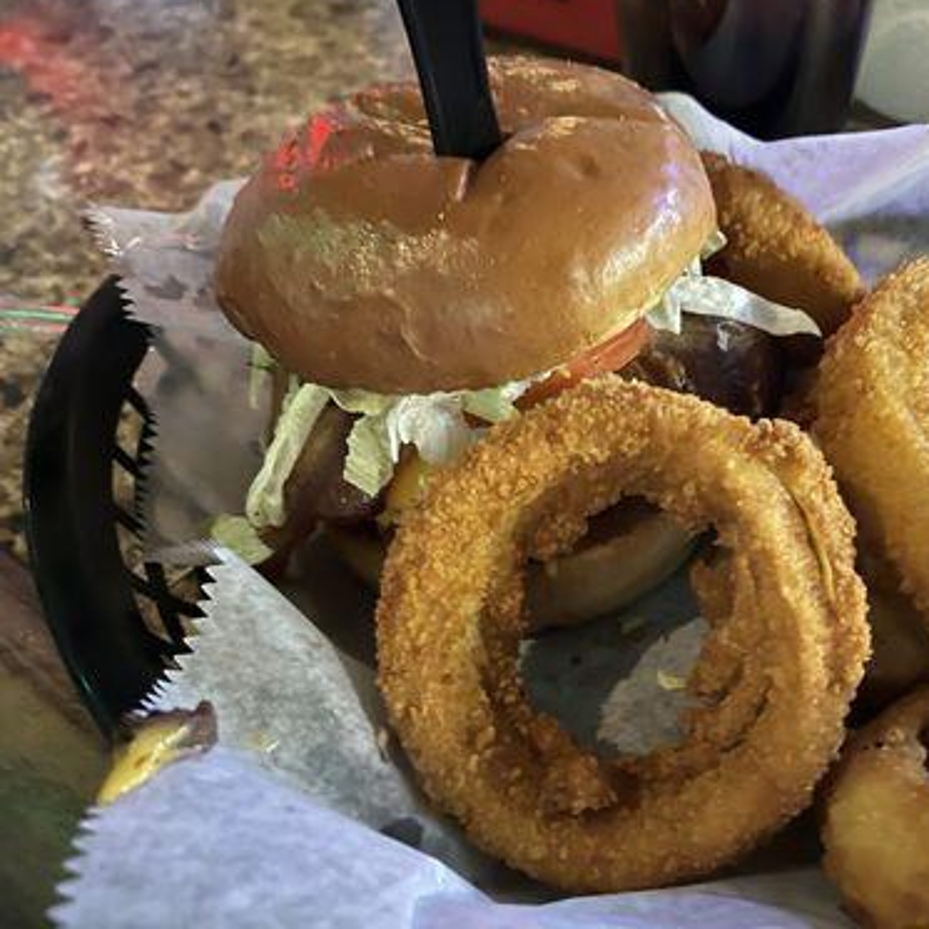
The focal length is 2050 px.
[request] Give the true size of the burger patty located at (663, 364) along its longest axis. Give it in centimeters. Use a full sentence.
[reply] Lengthwise, the burger patty located at (663, 364) comes in at around 12.6 centimeters.
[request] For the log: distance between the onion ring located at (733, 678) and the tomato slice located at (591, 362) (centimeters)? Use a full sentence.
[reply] The 3D distance between the onion ring located at (733, 678) and the tomato slice located at (591, 362) comes to 7.8 centimeters.
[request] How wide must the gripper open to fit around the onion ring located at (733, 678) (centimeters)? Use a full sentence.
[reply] For the onion ring located at (733, 678), the width is 9.9 centimeters.
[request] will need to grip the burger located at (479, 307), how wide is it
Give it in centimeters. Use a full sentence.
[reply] The real width of the burger located at (479, 307) is roughly 11.8 centimeters.
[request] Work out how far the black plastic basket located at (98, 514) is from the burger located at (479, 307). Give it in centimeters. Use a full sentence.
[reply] The straight-line distance between the black plastic basket located at (98, 514) and the burger located at (479, 307) is 9.0 centimeters.
